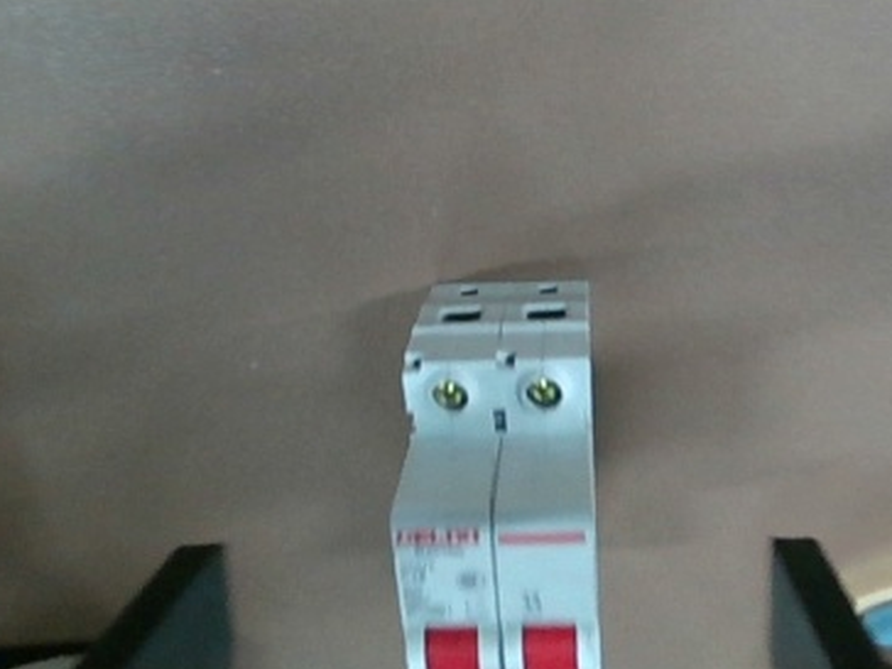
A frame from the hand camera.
Question: Where in the image do you see the breaker, and how far from the camera (in centimetres)?
Answer: (503, 508), 17 cm

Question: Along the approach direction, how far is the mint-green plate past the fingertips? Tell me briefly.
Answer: I can't find the mint-green plate in this picture.

